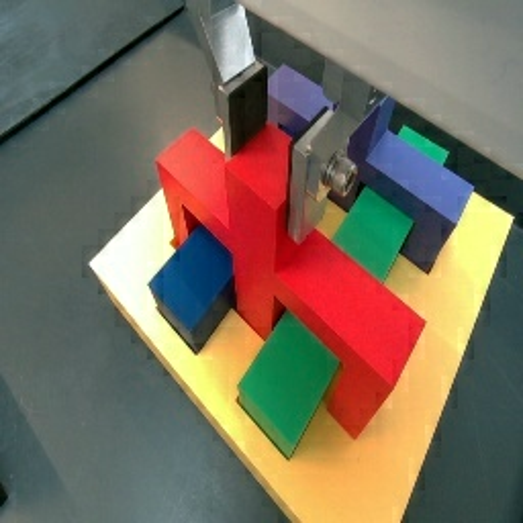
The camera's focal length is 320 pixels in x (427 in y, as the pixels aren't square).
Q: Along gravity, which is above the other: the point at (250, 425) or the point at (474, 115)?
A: The point at (474, 115)
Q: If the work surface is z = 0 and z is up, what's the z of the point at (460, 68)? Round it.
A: Approximately 21 centimeters
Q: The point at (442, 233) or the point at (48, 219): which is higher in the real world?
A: The point at (442, 233)
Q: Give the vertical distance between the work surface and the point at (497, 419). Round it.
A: Approximately 0 centimeters
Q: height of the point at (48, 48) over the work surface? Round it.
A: Approximately 3 centimeters
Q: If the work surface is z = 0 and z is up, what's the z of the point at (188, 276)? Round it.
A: Approximately 8 centimeters
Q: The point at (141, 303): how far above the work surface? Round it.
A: Approximately 5 centimeters
